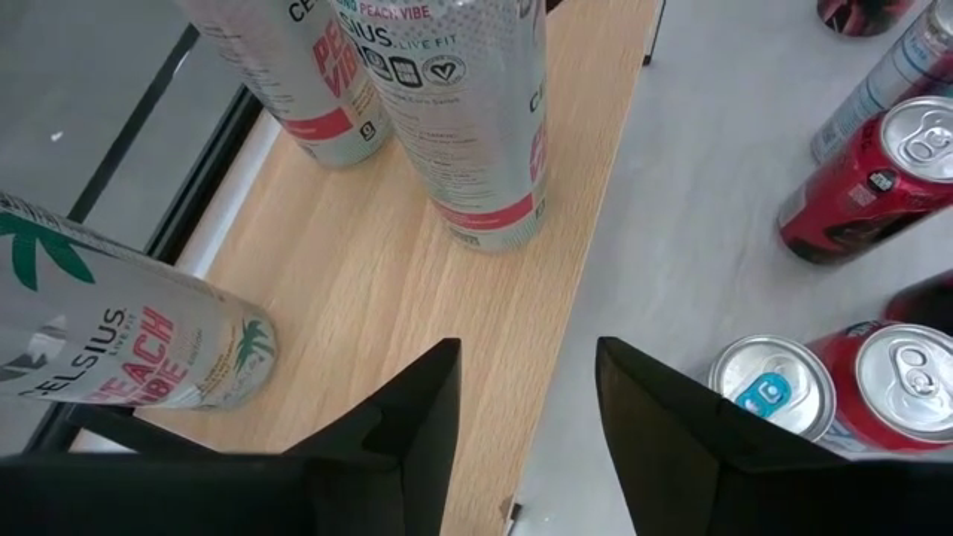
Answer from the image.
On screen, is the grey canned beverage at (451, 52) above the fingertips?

yes

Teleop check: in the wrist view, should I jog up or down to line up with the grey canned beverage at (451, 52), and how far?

6.6cm up

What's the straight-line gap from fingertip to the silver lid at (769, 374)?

about 16.8cm

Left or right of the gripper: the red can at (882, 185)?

right

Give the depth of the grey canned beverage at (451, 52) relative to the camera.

about 11.6cm

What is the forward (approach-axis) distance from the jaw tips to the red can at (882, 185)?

about 17.2cm

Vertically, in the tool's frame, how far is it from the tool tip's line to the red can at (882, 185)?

1.0cm up

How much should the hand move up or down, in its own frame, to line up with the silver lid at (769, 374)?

6.4cm down

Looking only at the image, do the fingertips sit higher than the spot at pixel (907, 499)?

yes

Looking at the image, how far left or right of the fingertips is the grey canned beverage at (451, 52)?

1.7cm to the left

